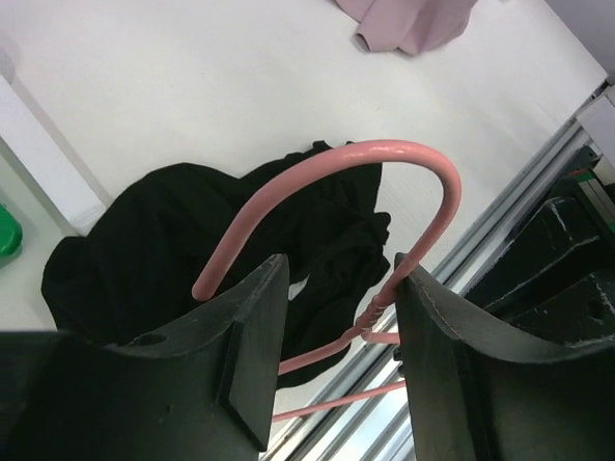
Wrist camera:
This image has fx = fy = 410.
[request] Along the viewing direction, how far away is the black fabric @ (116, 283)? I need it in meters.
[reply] 0.29
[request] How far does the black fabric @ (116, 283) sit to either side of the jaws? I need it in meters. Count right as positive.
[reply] -0.16
